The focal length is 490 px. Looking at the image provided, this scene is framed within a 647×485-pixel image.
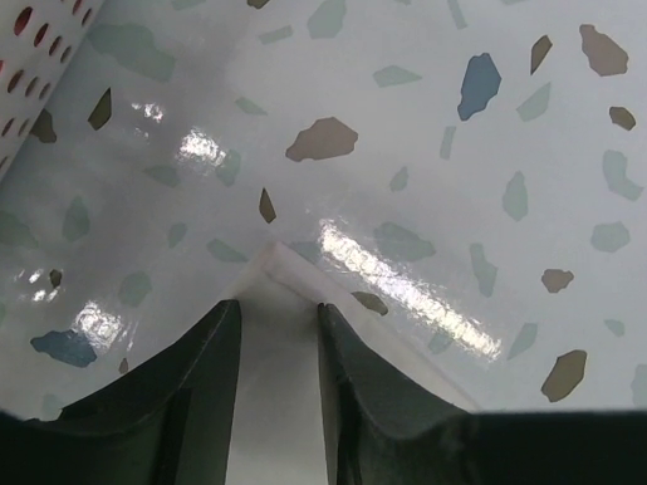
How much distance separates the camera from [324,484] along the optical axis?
0.17 m

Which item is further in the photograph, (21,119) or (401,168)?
(401,168)

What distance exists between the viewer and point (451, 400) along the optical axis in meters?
0.17

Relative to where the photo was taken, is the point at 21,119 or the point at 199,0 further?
the point at 199,0

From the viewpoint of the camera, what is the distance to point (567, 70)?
161 mm

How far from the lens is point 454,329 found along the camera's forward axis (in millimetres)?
165

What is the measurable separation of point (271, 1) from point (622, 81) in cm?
11.8

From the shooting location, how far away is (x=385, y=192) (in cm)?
15.8

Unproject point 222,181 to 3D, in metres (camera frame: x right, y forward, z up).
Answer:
(-0.031, 0.151, 0.019)

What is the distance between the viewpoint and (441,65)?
15.5cm

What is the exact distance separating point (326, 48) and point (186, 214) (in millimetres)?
67

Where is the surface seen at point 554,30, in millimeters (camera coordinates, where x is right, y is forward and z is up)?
(75, 159, 69)

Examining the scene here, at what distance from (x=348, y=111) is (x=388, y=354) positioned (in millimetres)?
80

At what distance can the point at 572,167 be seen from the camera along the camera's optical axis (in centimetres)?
16.4

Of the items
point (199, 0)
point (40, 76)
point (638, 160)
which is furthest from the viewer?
point (638, 160)

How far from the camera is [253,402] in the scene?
160 mm

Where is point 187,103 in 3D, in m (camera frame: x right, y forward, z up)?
(-0.042, 0.147, 0.042)

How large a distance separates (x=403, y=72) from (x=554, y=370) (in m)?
0.11

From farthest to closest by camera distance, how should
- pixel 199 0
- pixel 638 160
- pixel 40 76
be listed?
pixel 638 160
pixel 199 0
pixel 40 76

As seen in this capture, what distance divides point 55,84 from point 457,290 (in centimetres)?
13.6

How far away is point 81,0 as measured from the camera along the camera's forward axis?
11.4 centimetres

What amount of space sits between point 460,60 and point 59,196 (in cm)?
13.2

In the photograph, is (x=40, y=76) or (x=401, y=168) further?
(x=401, y=168)
